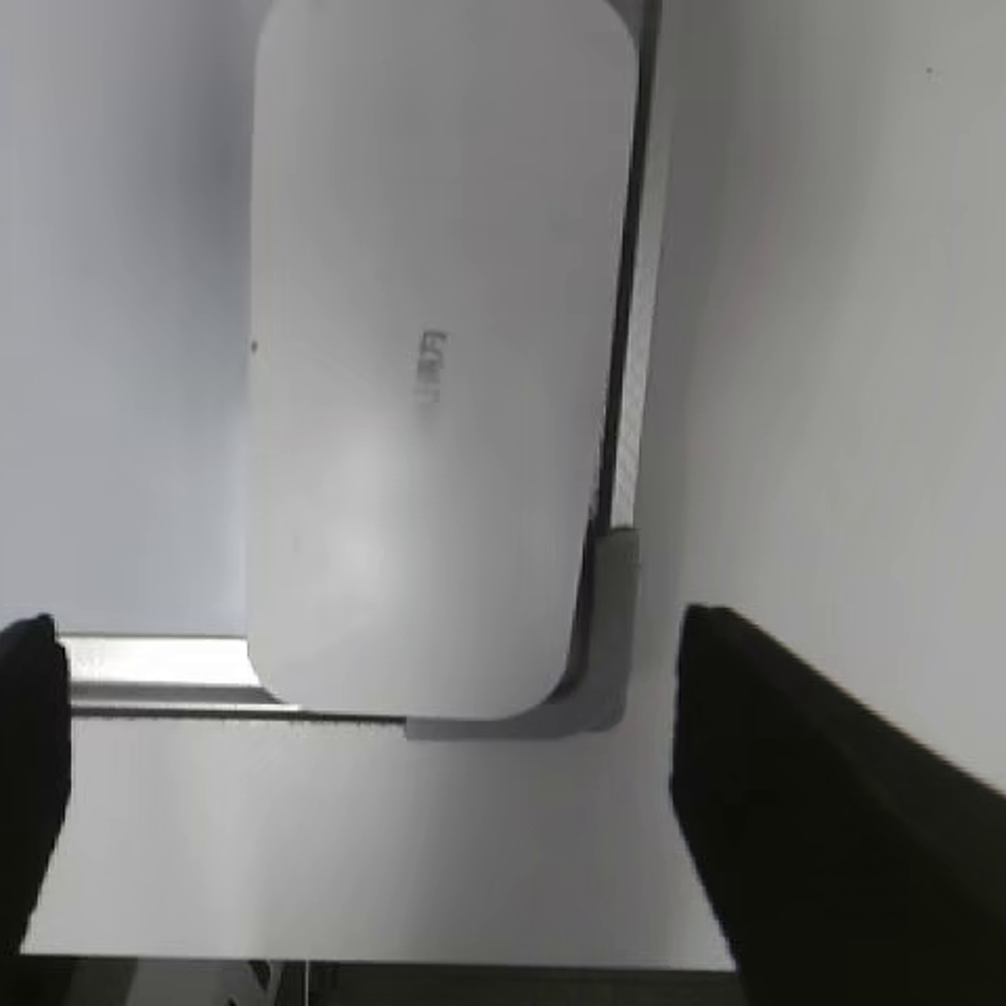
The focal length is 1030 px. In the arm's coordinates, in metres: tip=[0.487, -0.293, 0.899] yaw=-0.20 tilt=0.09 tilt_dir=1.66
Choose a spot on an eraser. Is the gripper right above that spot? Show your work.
Eraser: pixel (426, 348)
Where the gripper would land: (370, 476)
Error right in the image ≈ 0.010 m
Error up in the image ≈ 0.023 m
Image right, in the arm's axes = (cos(yaw), sin(yaw)) = (cos(-0.20), sin(-0.20)) = (0.980, -0.199)
Image up, in the arm's axes = (-sin(yaw), cos(yaw)) = (0.199, 0.980)
Move = error right × image right + error up × image up = 0.010 × (0.980, -0.199) + 0.023 × (0.199, 0.980) = (0.014, 0.021) m
Target = tip + move = (0.487, -0.293) + (0.014, 0.021) = (0.501, -0.272) m
Distance to move = √(0.014² + 0.021²) = 0.025 m
Lined up (within 0.02 m)? 0.025 ≥ 0.02, so no
